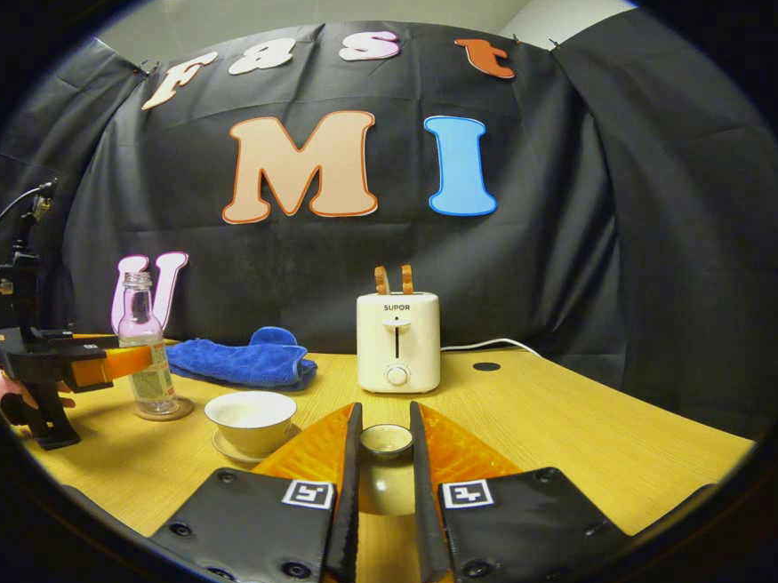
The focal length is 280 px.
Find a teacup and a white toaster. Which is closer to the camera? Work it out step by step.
Teacup: at (252, 414), depth ≈ 23.7 cm
White toaster: at (399, 316), depth ≈ 40.5 cm
Depths: 23.7 < 40.5
Closer to the camera: teacup
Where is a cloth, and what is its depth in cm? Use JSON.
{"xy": [265, 365], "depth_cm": 42.6}
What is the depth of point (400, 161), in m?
0.616
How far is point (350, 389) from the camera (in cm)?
43.7
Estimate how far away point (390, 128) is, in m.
0.604
